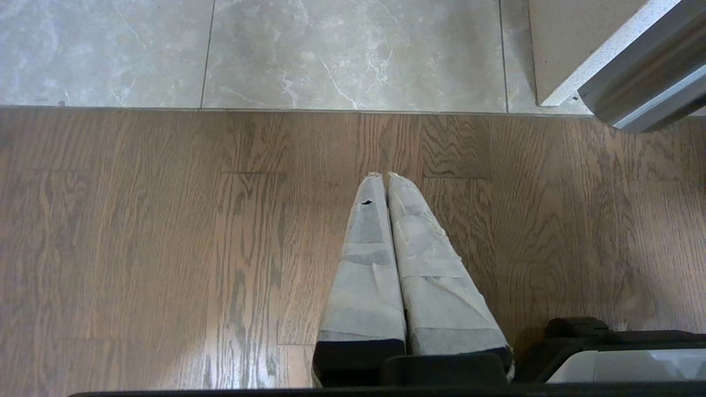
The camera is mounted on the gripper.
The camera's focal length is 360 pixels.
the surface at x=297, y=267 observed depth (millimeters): 651
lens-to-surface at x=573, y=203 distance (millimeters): 671
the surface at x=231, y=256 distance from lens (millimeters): 655
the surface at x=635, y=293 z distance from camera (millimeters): 638
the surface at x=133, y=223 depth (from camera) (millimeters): 669
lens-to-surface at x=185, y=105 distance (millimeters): 717
